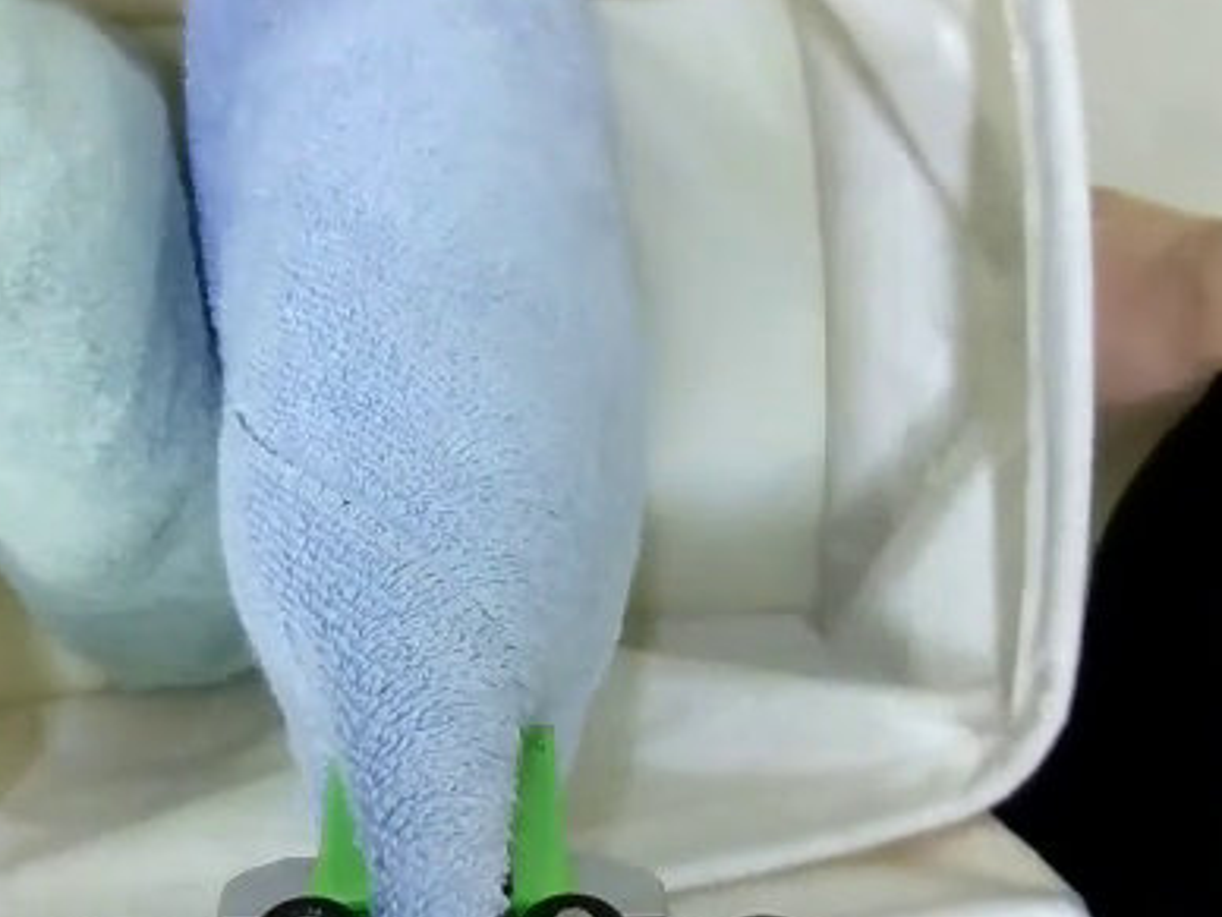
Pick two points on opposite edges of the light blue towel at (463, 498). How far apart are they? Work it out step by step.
Actual span ≈ 6.2 cm
Endpoints: (223, 520), (640, 482)
Apparent span = √((640 − 223)² + (520 − 482)²) = 419 px
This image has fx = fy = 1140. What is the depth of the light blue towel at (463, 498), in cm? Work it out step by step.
Distance from the camera = focal length × actual span / apparent span = 1140 × 6.2 / 419 = 16.9 cm
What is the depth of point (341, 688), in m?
0.132
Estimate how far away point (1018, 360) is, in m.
0.232
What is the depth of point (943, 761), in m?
0.235
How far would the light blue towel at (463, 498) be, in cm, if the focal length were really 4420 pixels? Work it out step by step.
Distance from the camera = focal length × actual span / apparent span = 4420 × 6.2 / 419 = 65.4 cm
